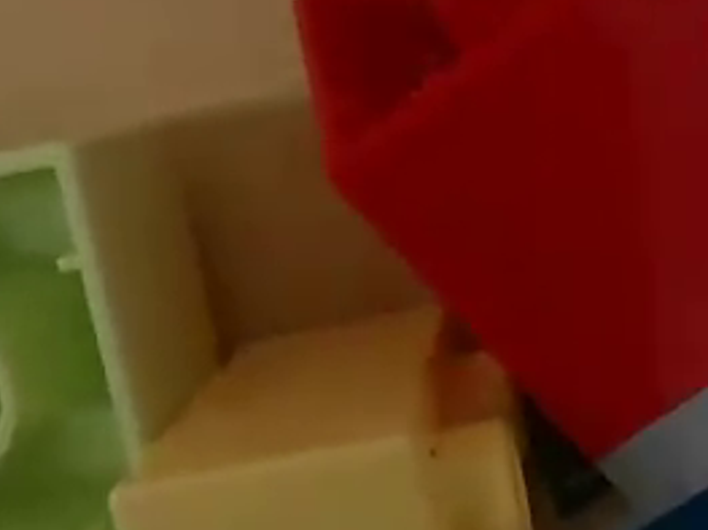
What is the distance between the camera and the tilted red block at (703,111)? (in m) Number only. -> 0.058
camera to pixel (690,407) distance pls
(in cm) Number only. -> 6.7
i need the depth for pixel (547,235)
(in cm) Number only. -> 6.0
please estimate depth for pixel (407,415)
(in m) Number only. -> 0.065
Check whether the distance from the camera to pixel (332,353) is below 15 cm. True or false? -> true
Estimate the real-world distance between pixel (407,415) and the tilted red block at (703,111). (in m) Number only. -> 0.025
